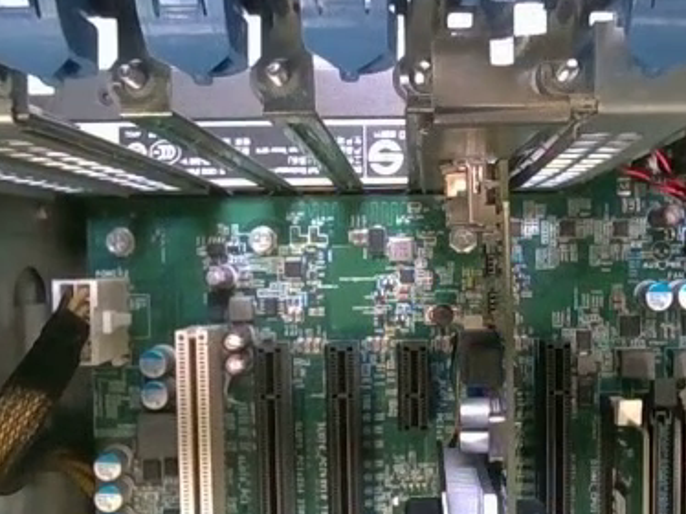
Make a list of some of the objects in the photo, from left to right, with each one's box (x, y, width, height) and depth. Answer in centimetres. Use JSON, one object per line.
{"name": "white power connector", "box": [51, 277, 81, 90], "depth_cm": 19.4}
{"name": "blue silver capacitor", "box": [138, 345, 38, 35], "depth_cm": 20.6}
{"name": "blue silver capacitor", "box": [139, 378, 37, 33], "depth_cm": 20.6}
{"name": "black RAM slot", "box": [396, 341, 35, 89], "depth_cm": 20.9}
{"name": "blue silver capacitor", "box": [635, 281, 40, 31], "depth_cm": 20.7}

